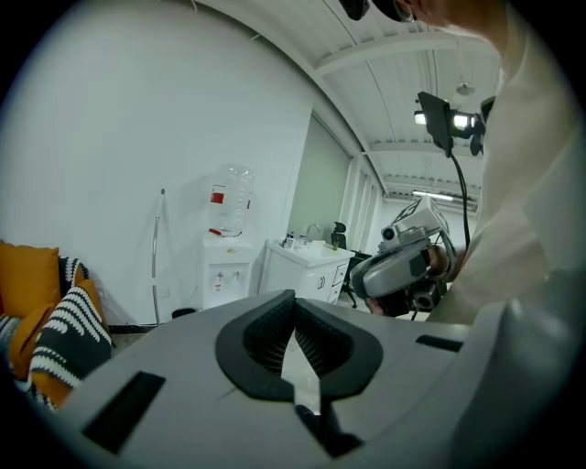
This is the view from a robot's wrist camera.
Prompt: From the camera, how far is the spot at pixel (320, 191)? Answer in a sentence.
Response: The camera is separated from the spot at pixel (320, 191) by 203 cm.

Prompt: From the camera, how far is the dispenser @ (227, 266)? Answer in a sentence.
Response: The camera is separated from the dispenser @ (227, 266) by 77 cm.

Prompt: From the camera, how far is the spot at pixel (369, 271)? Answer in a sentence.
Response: The camera is separated from the spot at pixel (369, 271) by 12 cm.

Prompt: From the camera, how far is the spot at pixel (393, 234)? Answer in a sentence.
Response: The camera is separated from the spot at pixel (393, 234) by 18 cm.

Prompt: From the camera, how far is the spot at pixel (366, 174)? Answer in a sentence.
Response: The camera is separated from the spot at pixel (366, 174) by 342 cm.

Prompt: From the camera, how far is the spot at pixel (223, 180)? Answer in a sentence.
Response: The camera is separated from the spot at pixel (223, 180) by 72 cm.

